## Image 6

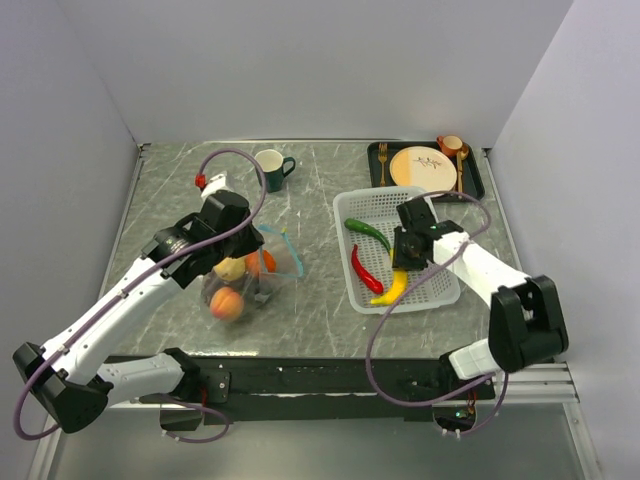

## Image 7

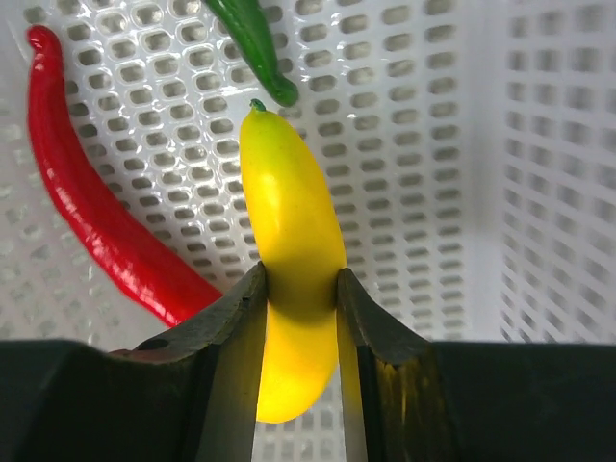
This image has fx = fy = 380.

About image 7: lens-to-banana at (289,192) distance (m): 0.125
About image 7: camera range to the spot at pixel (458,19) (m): 0.142
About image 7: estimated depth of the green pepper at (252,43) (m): 0.139
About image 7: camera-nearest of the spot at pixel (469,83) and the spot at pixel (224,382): spot at pixel (224,382)
